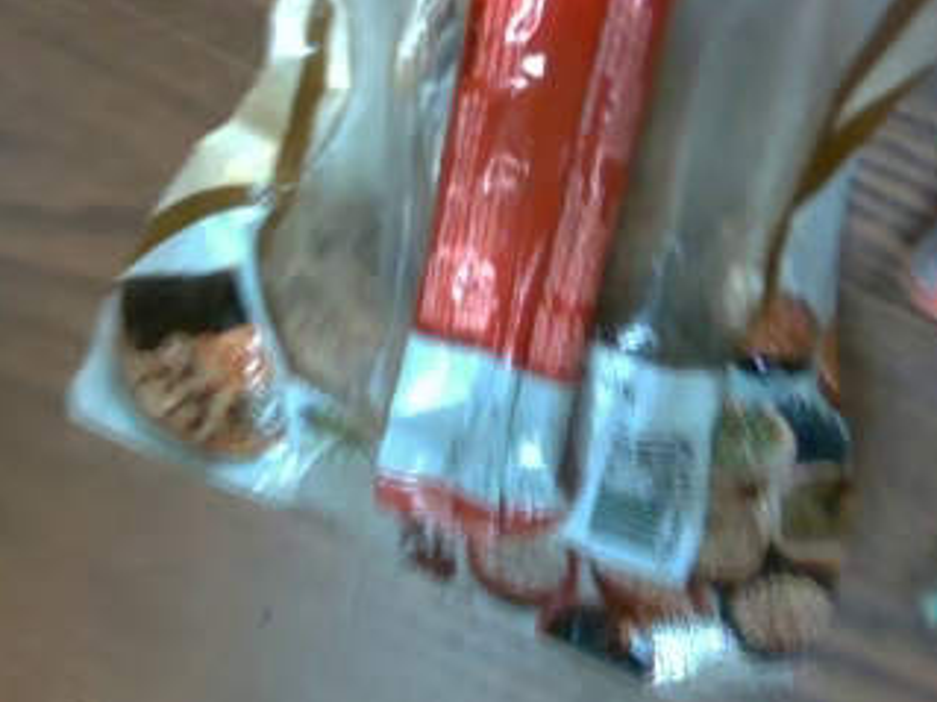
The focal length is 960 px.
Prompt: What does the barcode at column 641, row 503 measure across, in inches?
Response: 0.6 in

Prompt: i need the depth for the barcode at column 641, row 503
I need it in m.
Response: 0.156 m

